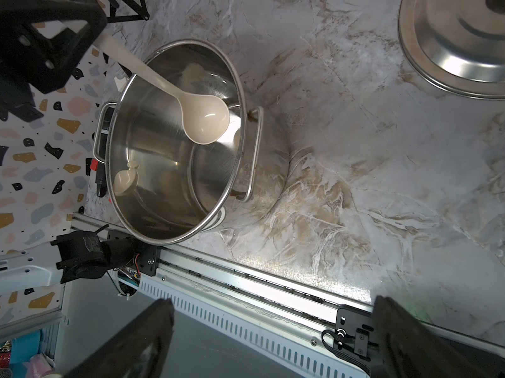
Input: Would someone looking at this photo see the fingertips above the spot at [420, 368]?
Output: yes
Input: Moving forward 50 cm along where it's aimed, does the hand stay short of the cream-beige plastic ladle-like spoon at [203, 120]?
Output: no
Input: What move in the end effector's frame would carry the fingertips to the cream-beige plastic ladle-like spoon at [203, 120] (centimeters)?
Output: 11.3 left, 2.9 up, 26.8 forward
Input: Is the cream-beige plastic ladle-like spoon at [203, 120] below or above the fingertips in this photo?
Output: above
